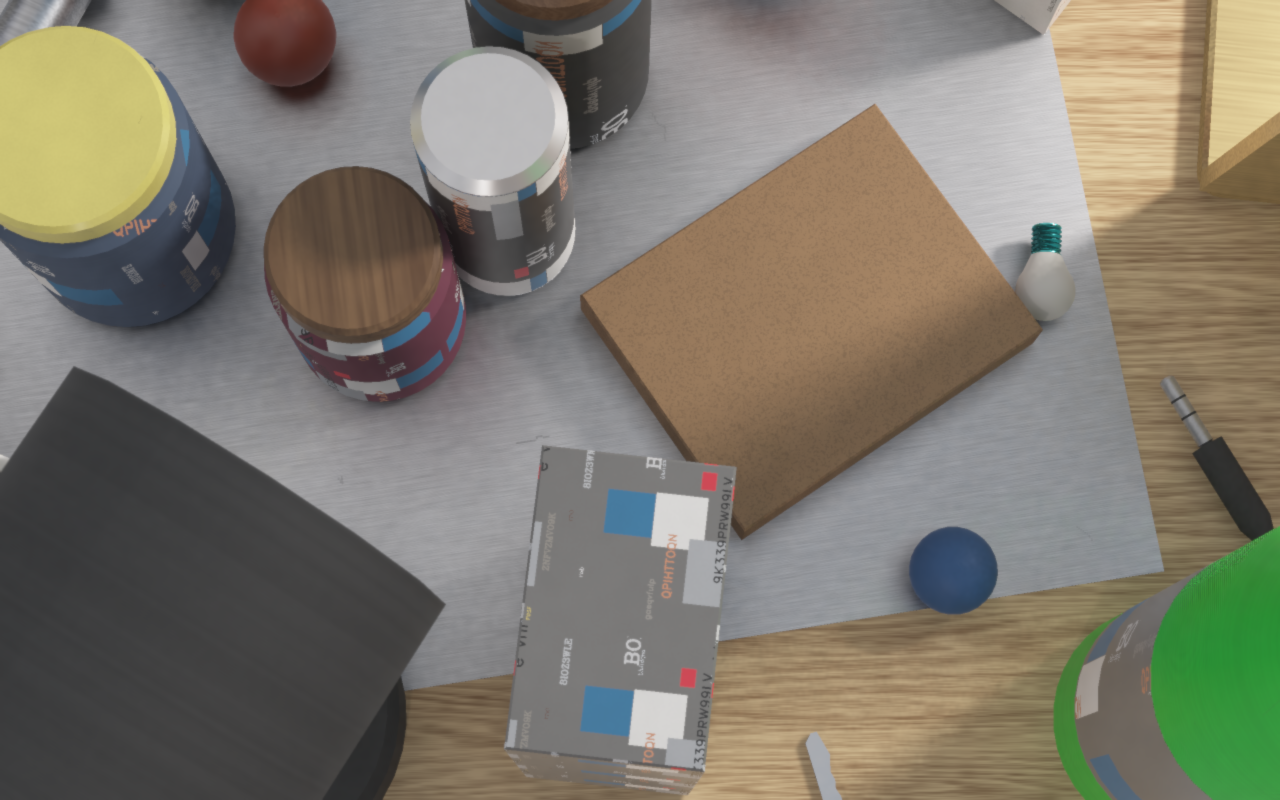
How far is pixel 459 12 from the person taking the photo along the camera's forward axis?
0.883 meters

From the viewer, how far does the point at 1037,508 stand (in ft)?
2.759

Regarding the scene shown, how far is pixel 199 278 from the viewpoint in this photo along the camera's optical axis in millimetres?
833

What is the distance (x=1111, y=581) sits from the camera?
83.6cm

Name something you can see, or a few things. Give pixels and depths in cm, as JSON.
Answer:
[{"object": "bulb", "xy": [1046, 276], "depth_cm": 83.8}, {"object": "can", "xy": [497, 167], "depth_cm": 72.8}]

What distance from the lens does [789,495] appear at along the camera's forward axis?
2.685ft

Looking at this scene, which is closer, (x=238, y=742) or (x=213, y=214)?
(x=238, y=742)

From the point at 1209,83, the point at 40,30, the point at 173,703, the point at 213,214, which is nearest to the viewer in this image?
the point at 173,703

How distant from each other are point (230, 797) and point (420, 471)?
45.0cm

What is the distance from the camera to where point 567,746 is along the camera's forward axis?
2.151ft

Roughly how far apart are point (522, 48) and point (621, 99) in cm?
7.8

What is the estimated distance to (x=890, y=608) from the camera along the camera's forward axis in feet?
2.730

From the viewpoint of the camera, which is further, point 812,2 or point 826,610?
point 812,2

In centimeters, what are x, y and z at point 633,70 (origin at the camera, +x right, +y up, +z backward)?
(-0.2, 12.3, -82.0)

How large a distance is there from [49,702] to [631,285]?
0.474 m

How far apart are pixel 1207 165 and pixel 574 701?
0.365 meters

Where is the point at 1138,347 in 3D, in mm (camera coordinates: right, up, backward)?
(195, 21, -856)

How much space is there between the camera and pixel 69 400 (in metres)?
0.411
